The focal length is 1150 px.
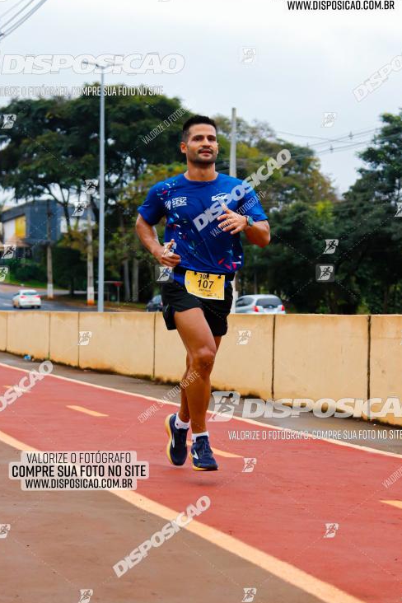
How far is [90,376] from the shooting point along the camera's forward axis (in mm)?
19357

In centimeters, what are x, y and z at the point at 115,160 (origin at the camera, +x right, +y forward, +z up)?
(-518, 7007, 858)

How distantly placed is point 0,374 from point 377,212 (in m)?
34.8

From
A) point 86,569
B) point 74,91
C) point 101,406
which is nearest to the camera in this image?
point 86,569

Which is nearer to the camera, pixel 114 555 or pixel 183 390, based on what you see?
pixel 114 555

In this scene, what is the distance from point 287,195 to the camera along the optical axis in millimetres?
75769

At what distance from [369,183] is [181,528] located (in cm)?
4858

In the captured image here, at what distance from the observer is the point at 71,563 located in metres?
4.51

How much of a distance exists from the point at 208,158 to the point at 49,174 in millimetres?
62494

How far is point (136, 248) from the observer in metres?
67.7

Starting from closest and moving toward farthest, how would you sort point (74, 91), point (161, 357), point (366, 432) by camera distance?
point (366, 432) < point (161, 357) < point (74, 91)

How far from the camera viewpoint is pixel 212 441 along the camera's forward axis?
9.28 m

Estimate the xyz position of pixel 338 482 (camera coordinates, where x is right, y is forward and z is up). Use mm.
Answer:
(846, 7072, -1108)

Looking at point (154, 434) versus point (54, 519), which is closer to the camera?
point (54, 519)

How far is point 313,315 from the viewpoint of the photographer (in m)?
12.4

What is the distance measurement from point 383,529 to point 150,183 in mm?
60850

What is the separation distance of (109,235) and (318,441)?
2441 inches

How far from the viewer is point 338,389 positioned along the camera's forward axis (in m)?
12.0

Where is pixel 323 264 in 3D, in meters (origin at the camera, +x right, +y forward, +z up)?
(5.93, 55.90, 1.78)

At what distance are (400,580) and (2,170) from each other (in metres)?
69.8

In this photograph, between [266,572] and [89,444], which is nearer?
[266,572]

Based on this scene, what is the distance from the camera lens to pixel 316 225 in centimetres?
5643

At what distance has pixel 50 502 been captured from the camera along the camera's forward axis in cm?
585
